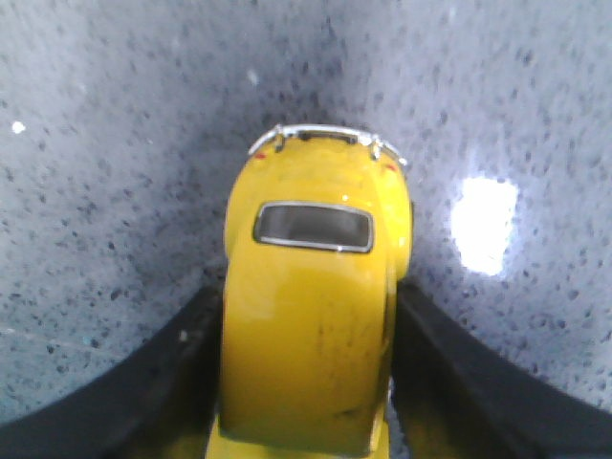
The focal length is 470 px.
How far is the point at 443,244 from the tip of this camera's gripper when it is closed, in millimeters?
45

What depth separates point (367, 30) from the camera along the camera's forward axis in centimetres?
12.4

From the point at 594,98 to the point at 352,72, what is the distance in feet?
0.199

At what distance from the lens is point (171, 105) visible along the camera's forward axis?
13.3 centimetres

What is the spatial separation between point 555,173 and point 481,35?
40mm

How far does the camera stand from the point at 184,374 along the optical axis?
0.075 meters

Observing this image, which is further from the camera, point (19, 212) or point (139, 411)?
point (19, 212)

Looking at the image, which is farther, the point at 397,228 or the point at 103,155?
the point at 103,155

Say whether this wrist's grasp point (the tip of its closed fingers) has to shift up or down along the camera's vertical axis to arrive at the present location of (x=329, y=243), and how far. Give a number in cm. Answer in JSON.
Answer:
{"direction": "up", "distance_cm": 2.7}

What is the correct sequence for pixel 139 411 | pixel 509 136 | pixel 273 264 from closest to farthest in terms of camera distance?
pixel 139 411, pixel 273 264, pixel 509 136

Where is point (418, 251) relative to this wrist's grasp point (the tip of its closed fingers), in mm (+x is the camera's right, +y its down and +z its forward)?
(31, -22, 11)

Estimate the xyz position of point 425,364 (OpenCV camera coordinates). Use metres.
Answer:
(0.020, 0.026, 0.080)

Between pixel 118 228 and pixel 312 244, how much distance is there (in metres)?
0.075

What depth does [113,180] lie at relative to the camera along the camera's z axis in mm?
137

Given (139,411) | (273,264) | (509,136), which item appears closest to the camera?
(139,411)

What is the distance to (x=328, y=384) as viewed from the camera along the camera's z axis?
0.277 ft

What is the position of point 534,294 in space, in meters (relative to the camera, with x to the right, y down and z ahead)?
(0.059, 0.022, 0.124)

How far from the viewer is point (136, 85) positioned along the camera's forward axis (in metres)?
0.133

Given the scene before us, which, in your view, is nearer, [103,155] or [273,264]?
[273,264]

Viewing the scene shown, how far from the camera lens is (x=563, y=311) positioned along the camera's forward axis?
0.406 feet

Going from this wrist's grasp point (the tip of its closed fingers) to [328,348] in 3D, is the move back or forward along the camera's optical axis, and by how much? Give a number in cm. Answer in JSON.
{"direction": "back", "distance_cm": 3.2}

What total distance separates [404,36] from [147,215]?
0.086 meters

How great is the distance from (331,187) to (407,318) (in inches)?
1.18

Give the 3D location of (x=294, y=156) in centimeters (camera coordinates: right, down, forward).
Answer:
(-0.3, -1.2, 10.2)

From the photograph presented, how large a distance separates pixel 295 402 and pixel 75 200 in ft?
0.304

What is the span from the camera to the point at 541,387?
0.071m

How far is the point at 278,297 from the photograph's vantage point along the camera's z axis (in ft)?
0.281
